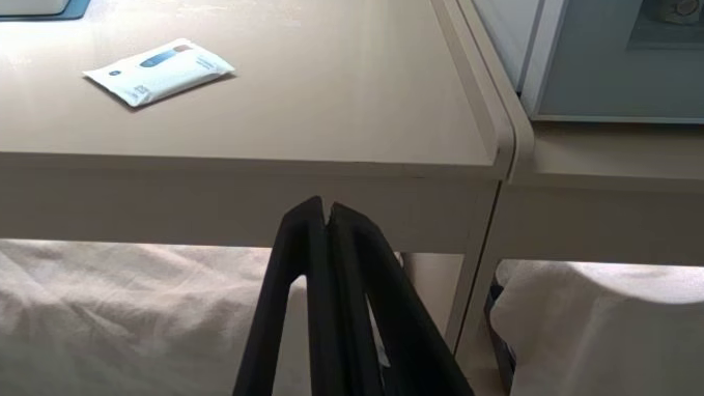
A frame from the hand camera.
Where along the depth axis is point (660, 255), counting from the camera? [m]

I'd estimate 0.652 m.

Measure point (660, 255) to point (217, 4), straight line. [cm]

Somewhere around 57.6 cm.

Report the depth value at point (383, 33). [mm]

Somewhere near 805 mm.

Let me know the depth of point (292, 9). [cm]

It's roughly 84.9 cm from the lens.

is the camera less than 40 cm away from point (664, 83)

no

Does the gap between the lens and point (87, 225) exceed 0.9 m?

no

